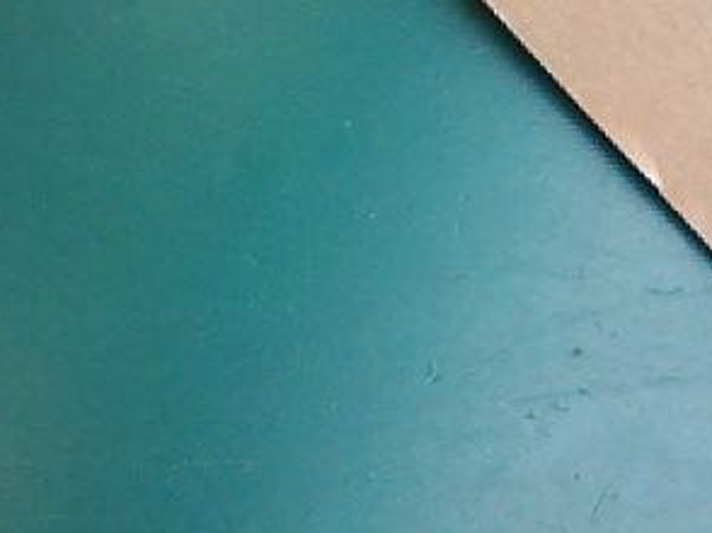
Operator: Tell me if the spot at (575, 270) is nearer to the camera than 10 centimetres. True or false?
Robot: False
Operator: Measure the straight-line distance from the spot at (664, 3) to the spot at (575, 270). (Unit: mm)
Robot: 63 millimetres
